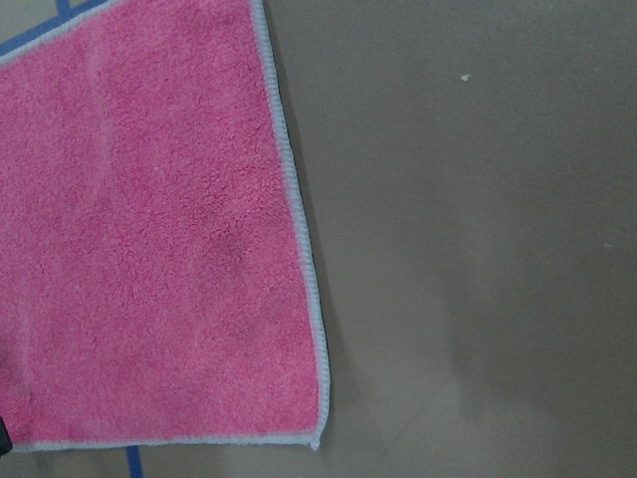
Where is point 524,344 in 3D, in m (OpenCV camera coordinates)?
(0.081, 0.042, 0.181)

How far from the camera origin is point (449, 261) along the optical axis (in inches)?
7.47

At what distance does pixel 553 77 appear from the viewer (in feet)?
0.56

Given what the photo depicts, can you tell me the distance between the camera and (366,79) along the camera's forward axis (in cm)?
19.8

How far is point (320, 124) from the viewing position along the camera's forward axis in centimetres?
20.8

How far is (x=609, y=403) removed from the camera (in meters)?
0.17

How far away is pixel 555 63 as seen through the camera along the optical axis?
170 millimetres

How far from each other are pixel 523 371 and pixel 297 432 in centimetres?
10.4

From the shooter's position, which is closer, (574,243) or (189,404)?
(574,243)

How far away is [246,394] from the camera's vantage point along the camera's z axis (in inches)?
8.94

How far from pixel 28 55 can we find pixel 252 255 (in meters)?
0.19

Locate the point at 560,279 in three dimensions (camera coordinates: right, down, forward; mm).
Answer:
(92, 16, 175)

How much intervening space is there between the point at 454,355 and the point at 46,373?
24.5 centimetres

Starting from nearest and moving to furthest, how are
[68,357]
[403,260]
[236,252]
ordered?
1. [403,260]
2. [236,252]
3. [68,357]

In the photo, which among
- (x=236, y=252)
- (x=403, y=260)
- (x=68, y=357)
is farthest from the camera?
(x=68, y=357)

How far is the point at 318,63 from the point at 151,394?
0.629 ft

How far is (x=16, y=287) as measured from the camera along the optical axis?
0.950ft

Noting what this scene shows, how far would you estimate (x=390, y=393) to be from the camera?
0.666ft

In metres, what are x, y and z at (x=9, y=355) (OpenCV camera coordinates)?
(-0.201, 0.077, 0.297)

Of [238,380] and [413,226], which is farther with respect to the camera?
[238,380]

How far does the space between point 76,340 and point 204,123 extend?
0.15 metres

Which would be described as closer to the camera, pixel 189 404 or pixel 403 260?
pixel 403 260

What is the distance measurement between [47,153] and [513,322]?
0.882 ft
